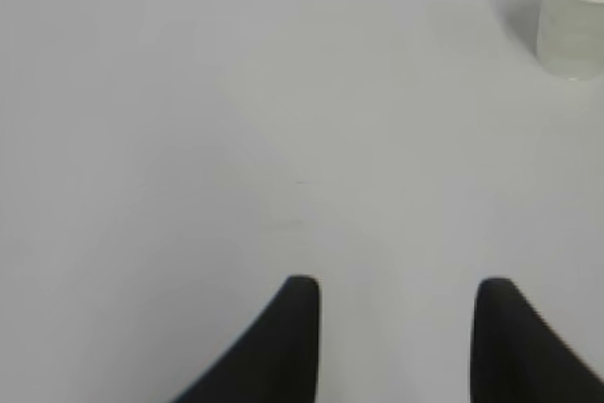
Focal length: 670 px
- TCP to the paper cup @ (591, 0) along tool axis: 0.323 m.
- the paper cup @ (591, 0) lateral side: Right.
